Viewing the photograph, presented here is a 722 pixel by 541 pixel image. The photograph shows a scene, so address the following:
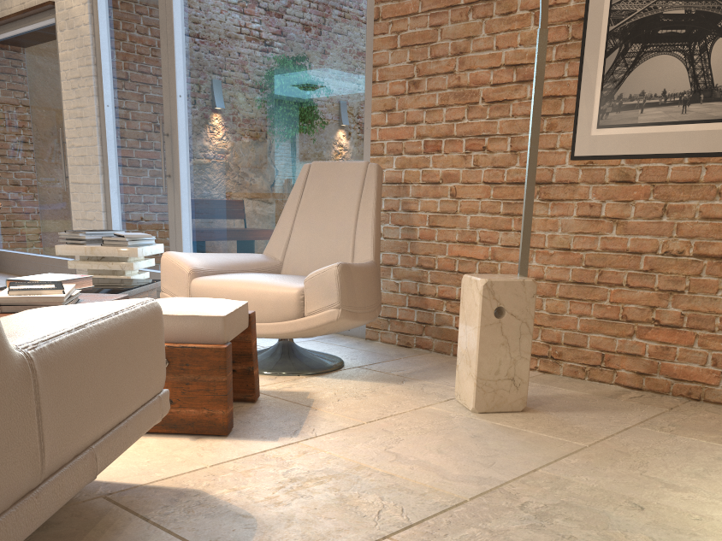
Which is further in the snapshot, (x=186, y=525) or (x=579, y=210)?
(x=579, y=210)

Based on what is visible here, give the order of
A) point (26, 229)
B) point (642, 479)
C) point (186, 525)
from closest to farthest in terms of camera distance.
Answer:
point (186, 525) → point (642, 479) → point (26, 229)

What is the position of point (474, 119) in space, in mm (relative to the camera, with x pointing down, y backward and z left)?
(-721, -3875, -555)

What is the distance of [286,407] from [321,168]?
5.35ft

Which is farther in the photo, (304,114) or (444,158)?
(304,114)

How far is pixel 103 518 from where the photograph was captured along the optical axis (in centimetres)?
177

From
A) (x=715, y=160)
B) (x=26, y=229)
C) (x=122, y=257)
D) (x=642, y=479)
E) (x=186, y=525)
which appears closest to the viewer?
(x=186, y=525)

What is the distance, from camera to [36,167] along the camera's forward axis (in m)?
7.38

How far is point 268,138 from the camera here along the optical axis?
5.08 meters

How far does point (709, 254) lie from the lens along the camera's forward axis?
3.11 m

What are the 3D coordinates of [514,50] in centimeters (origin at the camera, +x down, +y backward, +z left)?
(-99, -372, -71)

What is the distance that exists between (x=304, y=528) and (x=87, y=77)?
5506 millimetres

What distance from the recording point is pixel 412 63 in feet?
13.5

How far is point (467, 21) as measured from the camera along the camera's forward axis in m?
3.89

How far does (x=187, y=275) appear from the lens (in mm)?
3525

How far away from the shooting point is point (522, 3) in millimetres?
3686

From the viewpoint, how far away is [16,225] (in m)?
7.80

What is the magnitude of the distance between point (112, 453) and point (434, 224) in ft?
8.87

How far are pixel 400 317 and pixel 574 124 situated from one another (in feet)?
4.51

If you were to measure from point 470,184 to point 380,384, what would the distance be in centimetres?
119

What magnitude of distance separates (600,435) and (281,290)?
1466 mm

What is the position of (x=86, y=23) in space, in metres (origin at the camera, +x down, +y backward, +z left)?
(-1.88, -6.33, 2.14)

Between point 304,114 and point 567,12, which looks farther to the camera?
point 304,114
